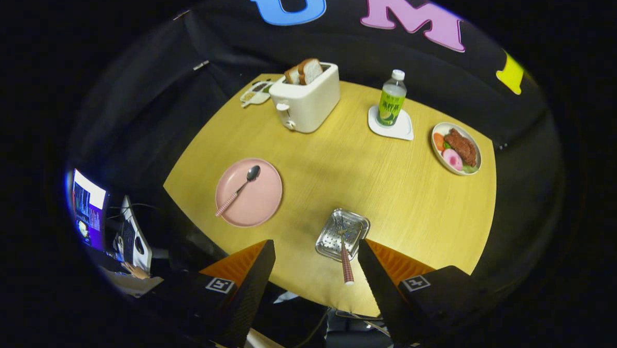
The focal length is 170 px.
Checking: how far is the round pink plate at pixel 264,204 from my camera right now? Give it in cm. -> 40.8
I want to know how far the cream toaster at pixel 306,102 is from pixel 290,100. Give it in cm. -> 3.7
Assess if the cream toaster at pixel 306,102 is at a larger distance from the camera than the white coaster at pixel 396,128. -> no
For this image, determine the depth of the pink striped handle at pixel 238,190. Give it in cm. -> 42.4
